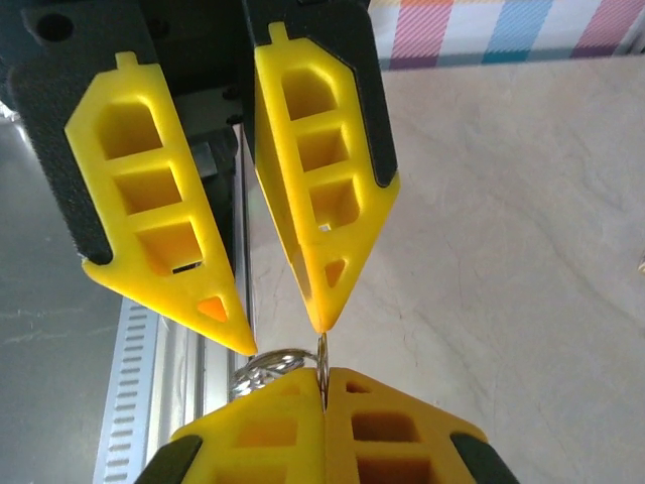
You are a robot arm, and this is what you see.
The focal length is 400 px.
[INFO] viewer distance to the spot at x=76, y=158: 7.5 cm
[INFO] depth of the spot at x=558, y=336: 39.9 cm
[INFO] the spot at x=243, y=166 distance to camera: 52.5 cm
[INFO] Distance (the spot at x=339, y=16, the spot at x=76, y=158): 6.2 cm
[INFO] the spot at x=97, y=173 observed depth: 7.6 cm
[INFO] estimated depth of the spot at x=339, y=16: 8.6 cm
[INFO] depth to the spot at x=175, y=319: 8.3 cm
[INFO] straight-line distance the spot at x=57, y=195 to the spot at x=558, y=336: 45.0 cm
